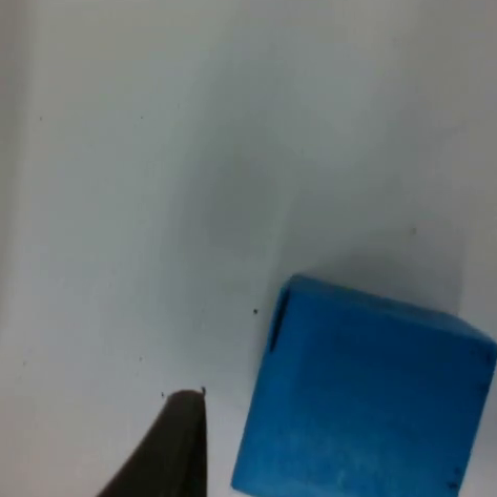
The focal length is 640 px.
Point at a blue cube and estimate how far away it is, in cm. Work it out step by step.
Location: (372, 389)
Opposite edges: (257, 380), (474, 437)
Size in pixels = sqrt((474 - 257)^2 + (437 - 380)^2) = 224 px
True size: about 4.9 cm
Depth = focal length * true size / size in pixels = 640 * 4.9 / 224 = 14.0 cm
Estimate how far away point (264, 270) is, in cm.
19.9
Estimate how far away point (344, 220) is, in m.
0.194
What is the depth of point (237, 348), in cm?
20.1
